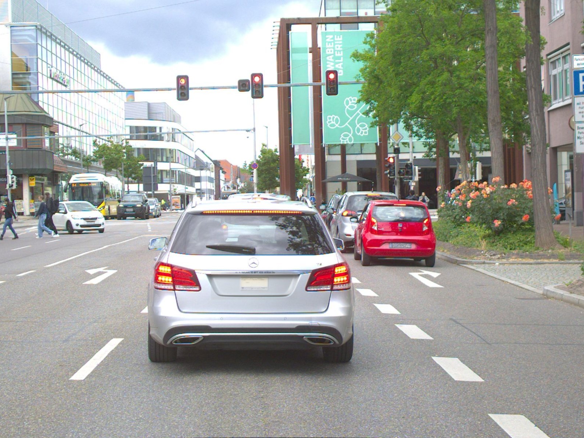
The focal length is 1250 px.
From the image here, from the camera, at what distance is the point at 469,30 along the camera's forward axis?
39817 millimetres

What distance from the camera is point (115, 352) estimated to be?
12.0 meters

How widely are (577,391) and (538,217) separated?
21.1 meters

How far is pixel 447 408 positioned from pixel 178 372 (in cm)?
278

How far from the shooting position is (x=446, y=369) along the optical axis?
35.9ft

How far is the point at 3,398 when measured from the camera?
9.22 m

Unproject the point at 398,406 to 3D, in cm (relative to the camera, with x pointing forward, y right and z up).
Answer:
(916, 78, -136)

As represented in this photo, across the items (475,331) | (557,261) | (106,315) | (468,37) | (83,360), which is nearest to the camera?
(83,360)

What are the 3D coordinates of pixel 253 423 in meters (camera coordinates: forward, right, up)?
(8.32, -0.26, -1.35)

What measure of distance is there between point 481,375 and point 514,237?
20720 millimetres

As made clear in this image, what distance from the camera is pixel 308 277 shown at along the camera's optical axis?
10210 mm

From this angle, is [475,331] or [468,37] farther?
[468,37]

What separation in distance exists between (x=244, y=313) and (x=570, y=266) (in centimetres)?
1760

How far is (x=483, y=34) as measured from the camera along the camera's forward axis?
4092 centimetres

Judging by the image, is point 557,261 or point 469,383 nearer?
point 469,383

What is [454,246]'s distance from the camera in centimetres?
3334

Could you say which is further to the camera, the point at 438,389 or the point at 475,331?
the point at 475,331

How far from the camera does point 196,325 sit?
33.2 feet

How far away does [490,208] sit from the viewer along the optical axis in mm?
30956

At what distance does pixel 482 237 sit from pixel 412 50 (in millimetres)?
8155

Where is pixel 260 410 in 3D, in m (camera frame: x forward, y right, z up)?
(8.81, -0.22, -1.34)

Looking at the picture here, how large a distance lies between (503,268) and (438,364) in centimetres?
1508

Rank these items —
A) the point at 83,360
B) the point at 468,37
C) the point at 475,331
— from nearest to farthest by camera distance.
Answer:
the point at 83,360 → the point at 475,331 → the point at 468,37
